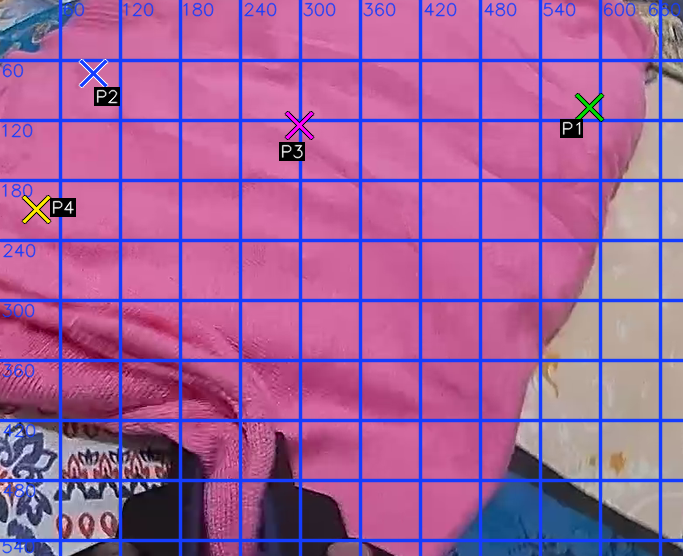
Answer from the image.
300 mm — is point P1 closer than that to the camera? yes
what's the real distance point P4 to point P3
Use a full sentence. The vector from point P4 to point P3 has a length of 82 mm.
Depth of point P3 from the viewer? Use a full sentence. The camera sees point P3 at a depth of 163 mm.
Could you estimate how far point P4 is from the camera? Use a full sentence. From the viewpoint of this photo, point P4 is 126 mm away.
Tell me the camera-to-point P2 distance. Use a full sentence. In this image, the depth of point P2 is roughly 176 mm.
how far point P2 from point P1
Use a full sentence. A string stretched from point P2 to point P1 would measure 188 mm.
